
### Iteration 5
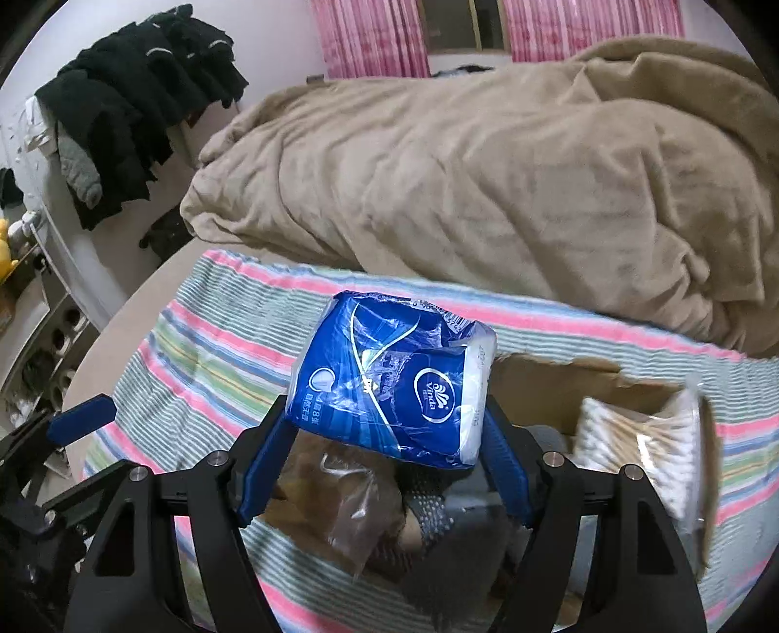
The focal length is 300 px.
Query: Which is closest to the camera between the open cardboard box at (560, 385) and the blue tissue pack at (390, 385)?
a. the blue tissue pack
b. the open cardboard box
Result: a.
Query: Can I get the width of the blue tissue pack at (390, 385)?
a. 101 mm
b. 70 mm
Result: b.

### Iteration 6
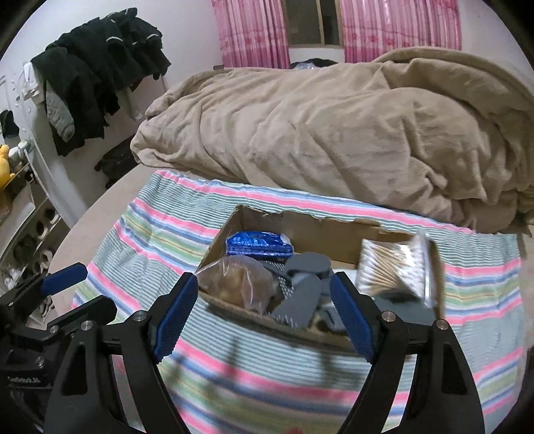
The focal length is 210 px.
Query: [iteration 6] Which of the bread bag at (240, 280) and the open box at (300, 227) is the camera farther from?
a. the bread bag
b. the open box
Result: b.
